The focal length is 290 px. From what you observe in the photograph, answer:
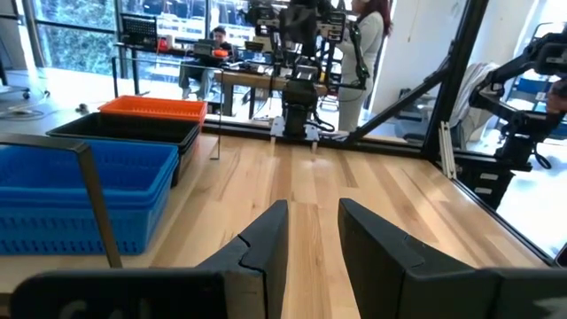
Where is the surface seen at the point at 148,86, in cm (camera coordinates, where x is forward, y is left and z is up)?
(356.0, 172.3, 94.6)

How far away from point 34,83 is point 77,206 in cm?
462.4

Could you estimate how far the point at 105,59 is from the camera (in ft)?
12.31

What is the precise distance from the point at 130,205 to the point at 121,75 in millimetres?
3997

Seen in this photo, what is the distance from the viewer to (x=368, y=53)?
2175 mm

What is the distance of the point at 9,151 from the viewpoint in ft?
0.90

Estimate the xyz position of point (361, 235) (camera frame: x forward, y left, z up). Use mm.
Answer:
(80, -21, -20)

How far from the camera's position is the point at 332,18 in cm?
55.1

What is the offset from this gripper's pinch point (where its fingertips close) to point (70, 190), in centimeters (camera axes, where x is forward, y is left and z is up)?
(12.0, 18.5, -0.3)

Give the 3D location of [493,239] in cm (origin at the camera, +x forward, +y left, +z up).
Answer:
(44.7, -32.7, -12.2)

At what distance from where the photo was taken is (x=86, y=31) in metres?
3.63

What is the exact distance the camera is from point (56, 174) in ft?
1.03

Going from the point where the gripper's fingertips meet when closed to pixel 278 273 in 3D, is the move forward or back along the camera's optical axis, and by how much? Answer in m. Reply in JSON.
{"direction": "back", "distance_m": 0.034}

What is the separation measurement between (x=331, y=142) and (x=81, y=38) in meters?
4.30

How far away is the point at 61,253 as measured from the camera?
255 mm

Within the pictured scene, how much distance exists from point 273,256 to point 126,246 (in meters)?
0.24

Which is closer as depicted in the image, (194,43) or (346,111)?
(346,111)

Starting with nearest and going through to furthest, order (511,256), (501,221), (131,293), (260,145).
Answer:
1. (131,293)
2. (511,256)
3. (501,221)
4. (260,145)

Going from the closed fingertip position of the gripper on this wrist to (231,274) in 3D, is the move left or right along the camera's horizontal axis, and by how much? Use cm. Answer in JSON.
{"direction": "left", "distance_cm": 1.7}

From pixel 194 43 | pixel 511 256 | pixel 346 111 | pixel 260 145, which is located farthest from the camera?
pixel 194 43

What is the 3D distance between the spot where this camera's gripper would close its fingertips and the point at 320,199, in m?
0.39

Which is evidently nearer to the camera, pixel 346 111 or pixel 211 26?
pixel 346 111

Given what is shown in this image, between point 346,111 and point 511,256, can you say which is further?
point 346,111

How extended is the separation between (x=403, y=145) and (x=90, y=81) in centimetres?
442.3

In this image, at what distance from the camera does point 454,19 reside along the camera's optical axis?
358.0 cm

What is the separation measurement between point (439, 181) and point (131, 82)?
3.86 m

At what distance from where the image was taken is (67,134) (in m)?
0.36
